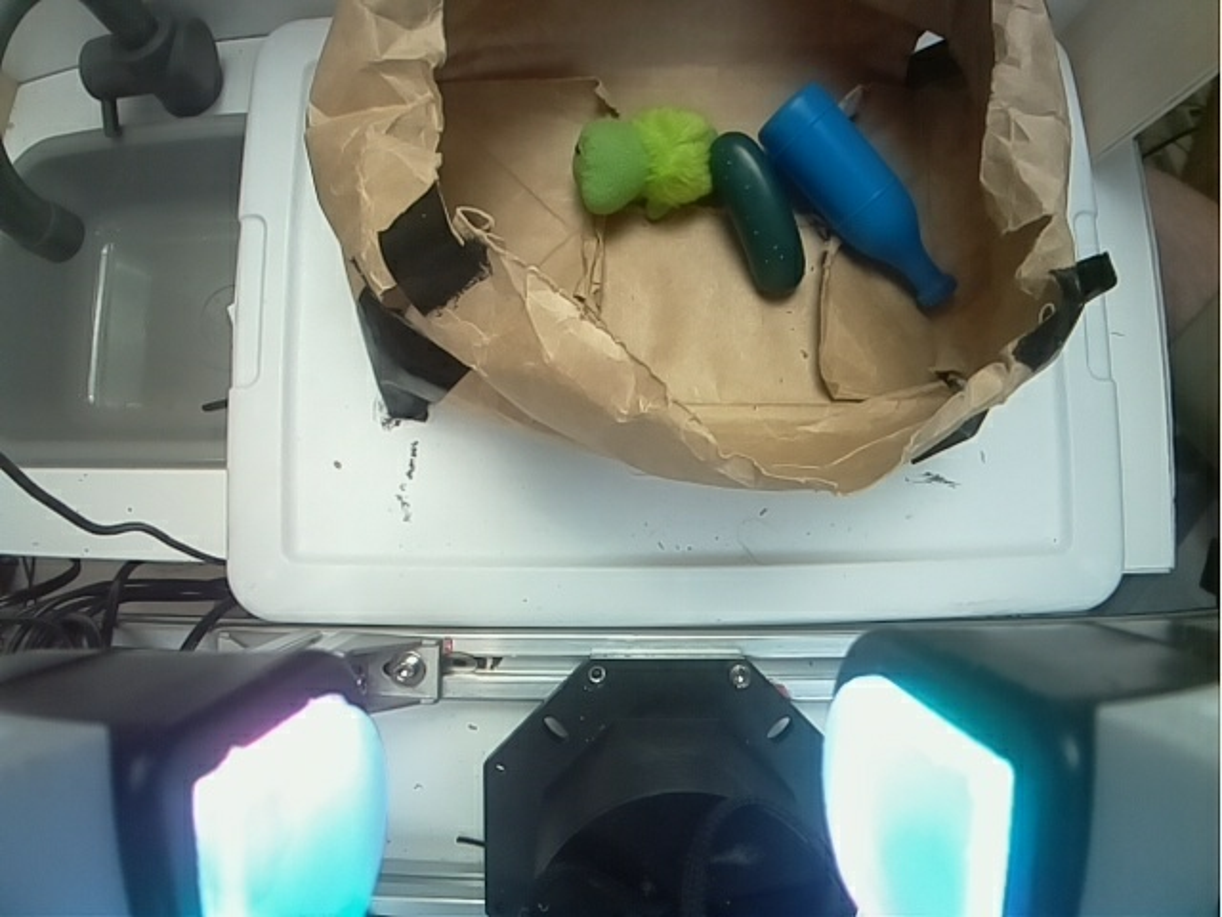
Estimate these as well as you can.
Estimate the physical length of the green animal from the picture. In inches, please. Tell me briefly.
I'd say 2.2 inches.
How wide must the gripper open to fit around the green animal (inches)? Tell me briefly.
Approximately 1.5 inches.
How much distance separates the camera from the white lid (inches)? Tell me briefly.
11.0 inches or so.
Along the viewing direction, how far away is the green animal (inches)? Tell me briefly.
Maybe 10.1 inches.
